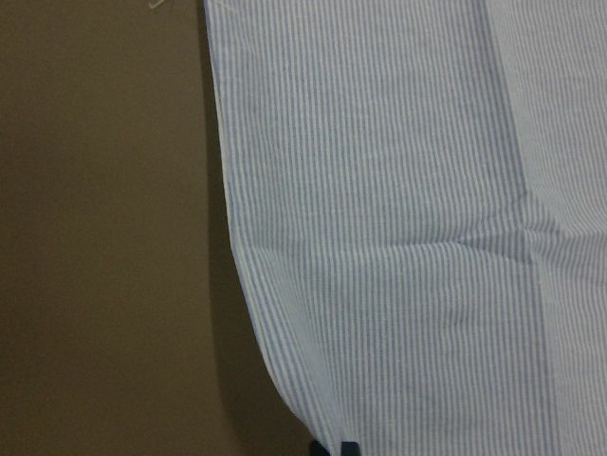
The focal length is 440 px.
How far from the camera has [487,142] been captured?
199 mm

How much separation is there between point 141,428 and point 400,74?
0.590 feet

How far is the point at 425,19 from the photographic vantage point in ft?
0.675

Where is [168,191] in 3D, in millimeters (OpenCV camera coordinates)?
(-54, -16, 176)

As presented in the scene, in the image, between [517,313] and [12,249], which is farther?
[517,313]

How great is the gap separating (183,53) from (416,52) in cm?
10.4

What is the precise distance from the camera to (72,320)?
16.4 centimetres

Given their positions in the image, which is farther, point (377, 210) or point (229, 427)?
point (377, 210)

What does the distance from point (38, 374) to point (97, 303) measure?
0.032m

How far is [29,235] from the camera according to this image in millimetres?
166

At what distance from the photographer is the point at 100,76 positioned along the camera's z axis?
0.180 metres

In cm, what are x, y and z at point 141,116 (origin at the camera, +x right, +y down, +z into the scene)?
(-6.6, -4.7, 18.0)

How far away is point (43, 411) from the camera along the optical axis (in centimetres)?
15.7

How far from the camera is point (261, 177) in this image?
18.2 centimetres

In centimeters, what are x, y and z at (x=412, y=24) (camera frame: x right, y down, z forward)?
(5.0, -9.5, 20.4)

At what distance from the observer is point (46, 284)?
0.540 ft

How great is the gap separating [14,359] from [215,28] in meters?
0.153

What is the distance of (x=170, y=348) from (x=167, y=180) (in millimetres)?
66

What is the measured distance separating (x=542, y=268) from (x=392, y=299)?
69 mm

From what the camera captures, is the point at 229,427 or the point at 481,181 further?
the point at 481,181

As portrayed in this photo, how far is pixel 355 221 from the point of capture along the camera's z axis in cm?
18.5
